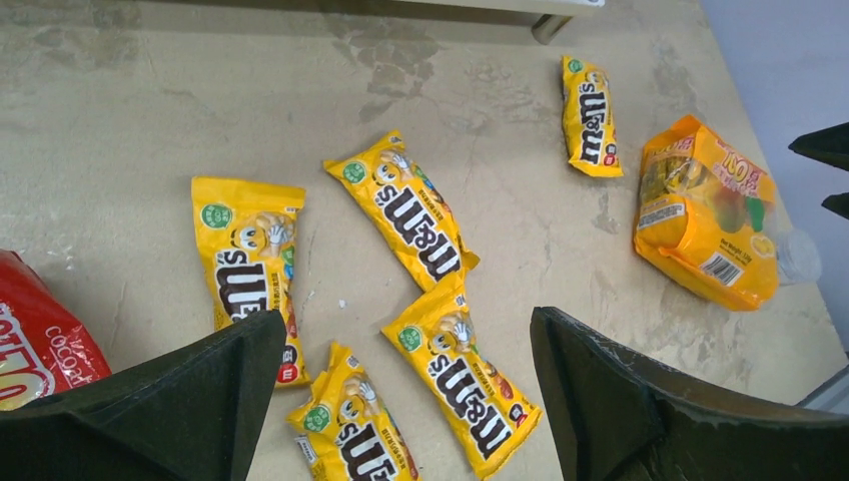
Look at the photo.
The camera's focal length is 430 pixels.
Assuming the gripper does not move, does the packet @ (390, 187) need to slide leftward to line up with it?
A. Yes
B. No
B
Getting the red pouch @ (51, 358) to the packet @ (390, 187) means moving it which way on screen, right or left?
A. right
B. left
A
Seen from the camera, does the packet @ (390, 187) have to move closer or farther to get over to the red pouch @ (51, 358)?
A. farther
B. closer
B
Looking at the picture, is the packet @ (390, 187) down or up from the red pouch @ (51, 358)? Just say which.
A. up
B. down
A
